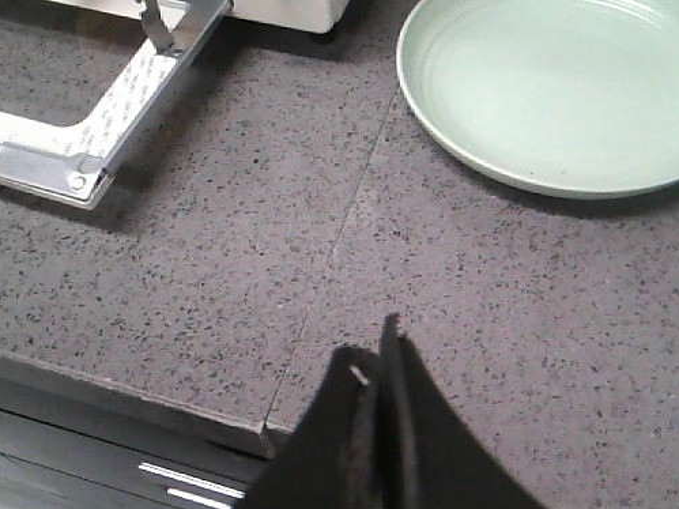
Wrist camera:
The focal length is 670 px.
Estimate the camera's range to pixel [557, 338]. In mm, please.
308 mm.

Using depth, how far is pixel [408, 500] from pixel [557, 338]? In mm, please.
255 mm.

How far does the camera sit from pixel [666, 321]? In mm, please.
309 mm.

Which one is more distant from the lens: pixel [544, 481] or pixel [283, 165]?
Pixel [283, 165].

